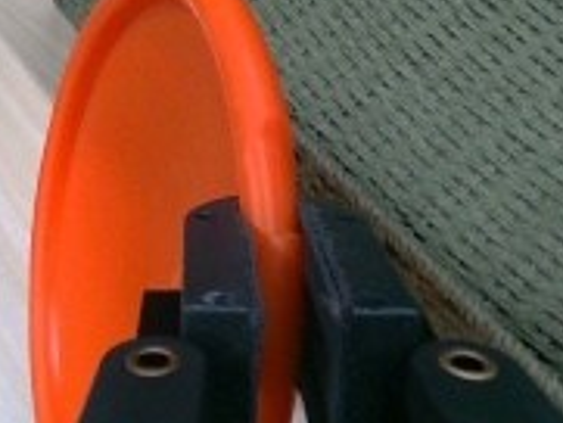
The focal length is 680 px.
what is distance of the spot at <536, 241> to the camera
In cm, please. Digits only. 35.3
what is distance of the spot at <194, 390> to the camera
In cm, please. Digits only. 6.6
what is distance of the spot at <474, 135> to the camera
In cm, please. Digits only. 38.0
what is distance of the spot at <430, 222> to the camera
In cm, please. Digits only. 35.9
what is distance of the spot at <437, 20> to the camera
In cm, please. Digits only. 41.3
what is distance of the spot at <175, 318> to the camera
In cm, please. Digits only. 8.7
